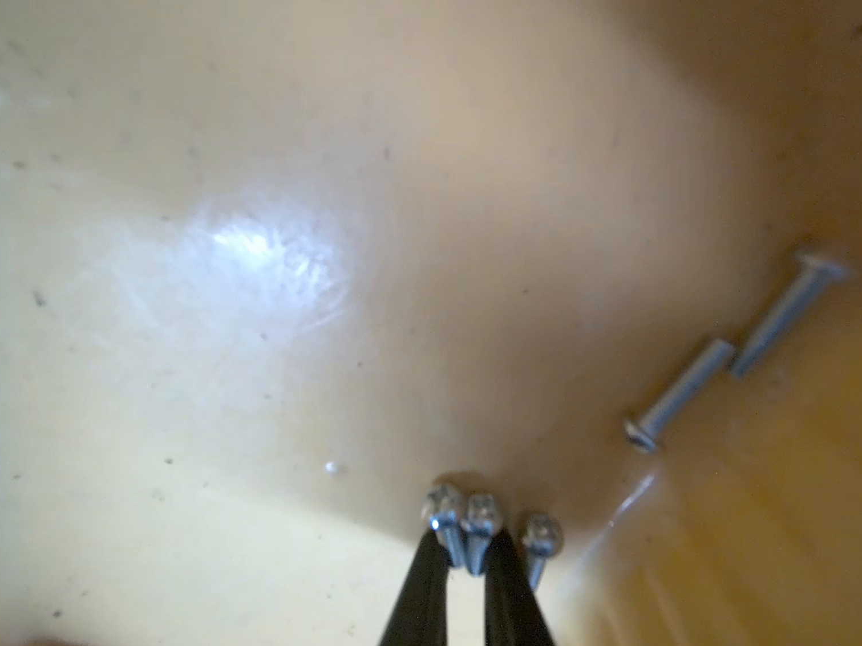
Test item: indicate whether the screw at (642, 431) is located left or right of the gripper.
right
